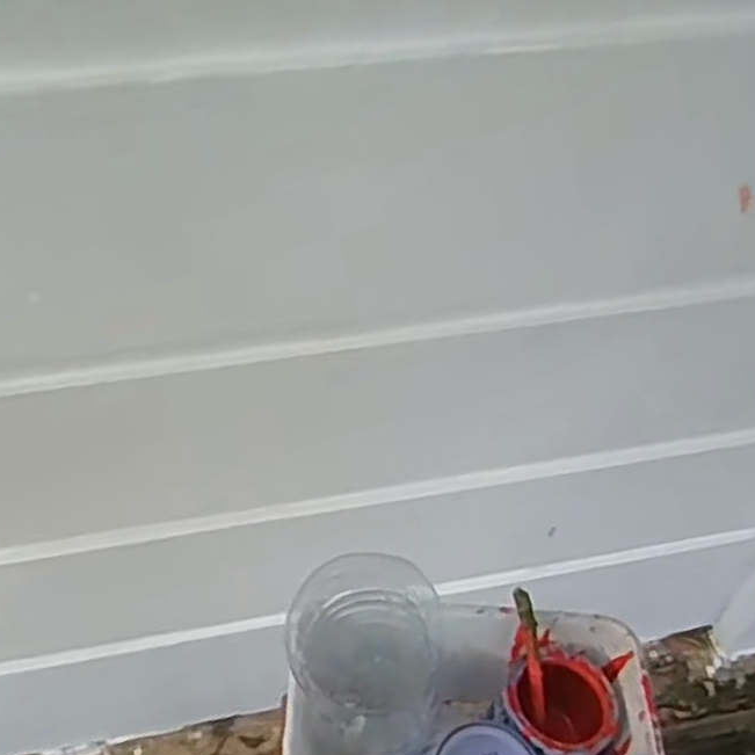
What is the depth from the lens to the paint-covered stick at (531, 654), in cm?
46.4
